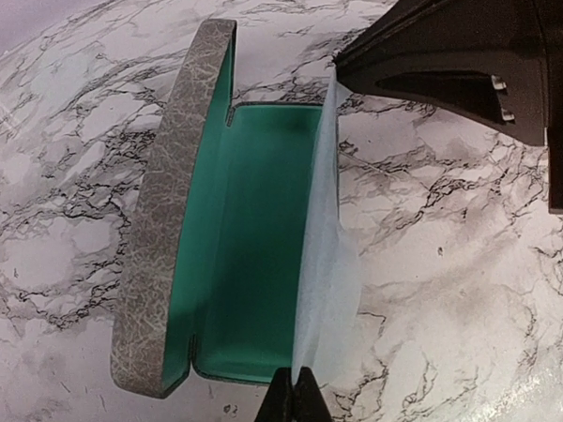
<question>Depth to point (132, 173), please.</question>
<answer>19.8cm</answer>
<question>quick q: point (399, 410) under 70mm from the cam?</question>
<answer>no</answer>
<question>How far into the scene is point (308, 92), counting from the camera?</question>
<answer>21.7cm</answer>
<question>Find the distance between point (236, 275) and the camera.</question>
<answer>16.2cm</answer>
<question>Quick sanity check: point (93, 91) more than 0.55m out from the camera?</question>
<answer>no</answer>
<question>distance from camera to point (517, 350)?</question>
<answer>13.8cm</answer>
